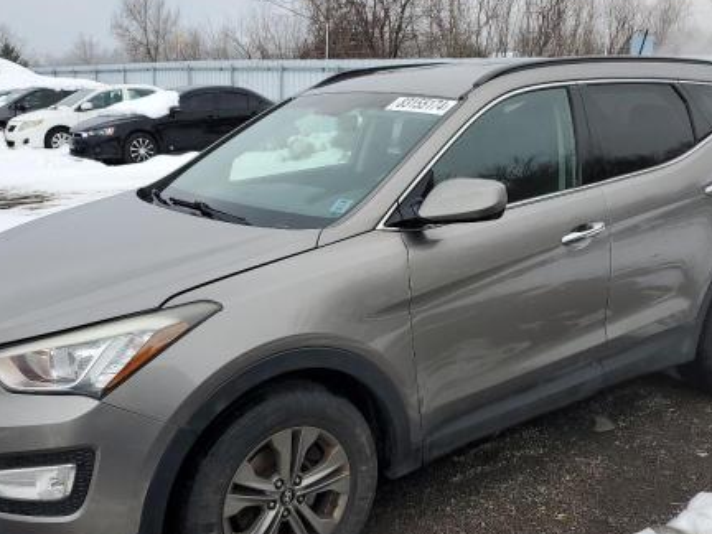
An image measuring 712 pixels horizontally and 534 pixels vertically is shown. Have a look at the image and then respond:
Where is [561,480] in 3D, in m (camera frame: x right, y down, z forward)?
(0.90, 0.94, 3.53)

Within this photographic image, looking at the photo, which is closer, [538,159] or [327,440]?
[327,440]

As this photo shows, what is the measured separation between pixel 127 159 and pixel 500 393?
44.2 feet

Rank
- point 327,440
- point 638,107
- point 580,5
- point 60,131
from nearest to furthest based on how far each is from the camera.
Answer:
point 327,440 < point 638,107 < point 60,131 < point 580,5

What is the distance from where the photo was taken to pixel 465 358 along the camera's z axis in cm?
302

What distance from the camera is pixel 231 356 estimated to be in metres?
2.42

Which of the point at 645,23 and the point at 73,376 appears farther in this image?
the point at 645,23

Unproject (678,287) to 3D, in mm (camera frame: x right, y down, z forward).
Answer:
(1524, 98, 3829)

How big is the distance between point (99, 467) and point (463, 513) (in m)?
1.60

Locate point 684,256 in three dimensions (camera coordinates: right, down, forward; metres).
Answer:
(1.55, -0.05, 3.82)

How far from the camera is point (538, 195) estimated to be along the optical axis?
3322mm

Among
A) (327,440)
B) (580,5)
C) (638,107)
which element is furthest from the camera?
(580,5)

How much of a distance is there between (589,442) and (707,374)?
83 centimetres

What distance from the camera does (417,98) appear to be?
3399mm

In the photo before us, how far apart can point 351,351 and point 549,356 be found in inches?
41.0

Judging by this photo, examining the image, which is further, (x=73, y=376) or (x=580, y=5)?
(x=580, y=5)

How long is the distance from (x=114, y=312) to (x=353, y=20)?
81.7 ft

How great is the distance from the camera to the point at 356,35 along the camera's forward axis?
26.0m

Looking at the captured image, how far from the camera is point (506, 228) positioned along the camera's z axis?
3.14 metres

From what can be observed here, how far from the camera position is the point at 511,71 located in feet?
11.2

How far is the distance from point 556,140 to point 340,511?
179 centimetres

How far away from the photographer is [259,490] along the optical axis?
8.44ft

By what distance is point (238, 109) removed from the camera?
53.6ft
